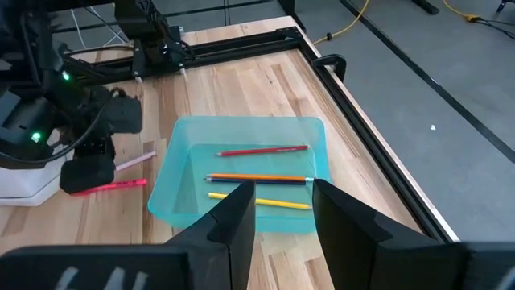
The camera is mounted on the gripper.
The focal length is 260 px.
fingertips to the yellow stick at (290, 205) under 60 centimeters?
Yes
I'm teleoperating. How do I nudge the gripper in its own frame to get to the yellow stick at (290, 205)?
Right: 3.3 centimeters; down: 18.2 centimeters; forward: 26.5 centimeters
